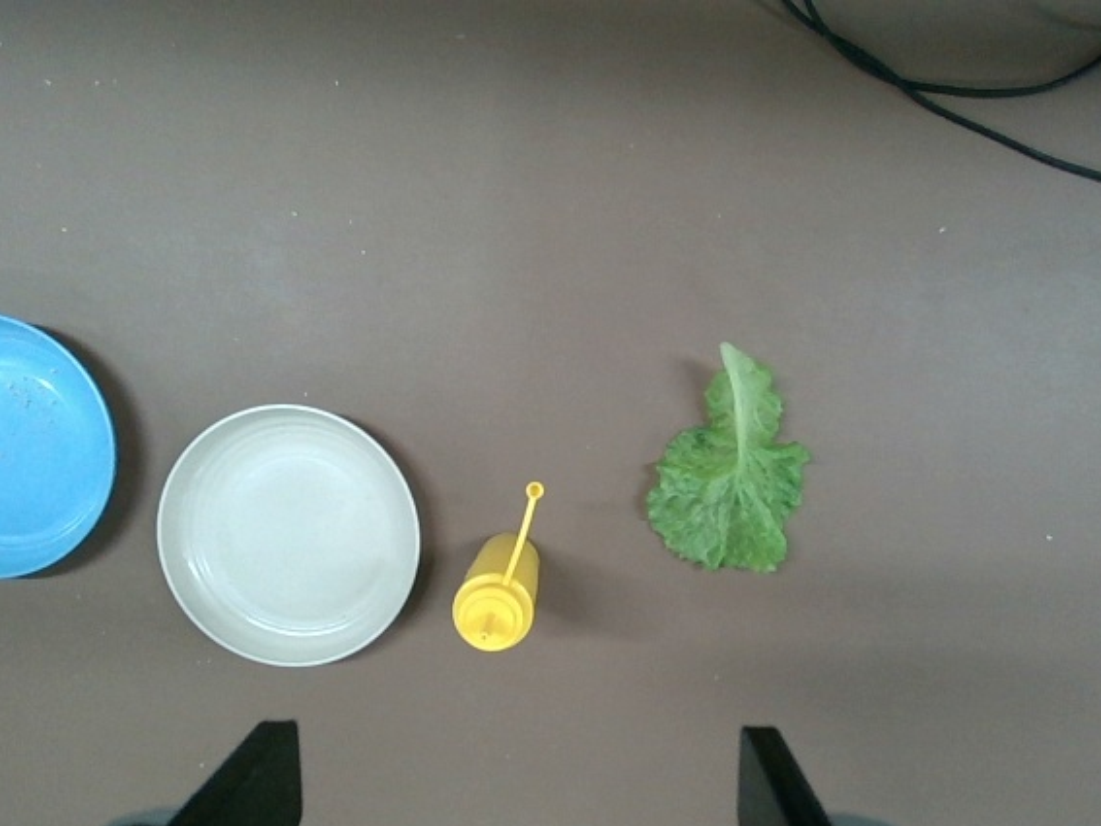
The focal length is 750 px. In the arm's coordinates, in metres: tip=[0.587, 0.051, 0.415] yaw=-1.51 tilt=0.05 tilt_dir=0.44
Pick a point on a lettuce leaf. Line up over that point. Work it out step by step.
Lettuce leaf: at (729, 490)
Where the gripper would land: (567, 509)
Error right in the image: about 0.121 m
Error up in the image: about 0.015 m
Image right, in the arm's axes = (cos(yaw), sin(yaw)) = (cos(-1.51), sin(-1.51)) = (0.061, -0.998)
Image up, in the arm's axes = (-sin(yaw), cos(yaw)) = (0.998, 0.061)
Move = error right * image right + error up * image up = 0.121 * (0.061, -0.998) + 0.015 * (0.998, 0.061) = (0.022, -0.120) m
Target = tip + move = (0.587, 0.051) + (0.022, -0.120) = (0.609, -0.069) m
Distance to move = sqrt(0.022^2 + (-0.120)^2) = 0.122 m
Lined up to begin with (within 0.02 m)? 0.122 >= 0.02, so no
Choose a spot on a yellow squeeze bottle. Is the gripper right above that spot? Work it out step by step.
Yellow squeeze bottle: at (496, 601)
Where the gripper would land: (567, 509)
Error right in the image: about -0.038 m
Error up in the image: about -0.035 m
Image right, in the arm's axes = (cos(yaw), sin(yaw)) = (cos(-1.51), sin(-1.51)) = (0.061, -0.998)
Image up, in the arm's axes = (-sin(yaw), cos(yaw)) = (0.998, 0.061)
Move = error right * image right + error up * image up = -0.038 * (0.061, -0.998) + (-0.035) * (0.998, 0.061) = (-0.037, 0.036) m
Target = tip + move = (0.587, 0.051) + (-0.037, 0.036) = (0.550, 0.087) m
Distance to move = sqrt((-0.037)^2 + 0.036^2) = 0.052 m
Lined up (within 0.02 m)? 0.052 >= 0.02, so no
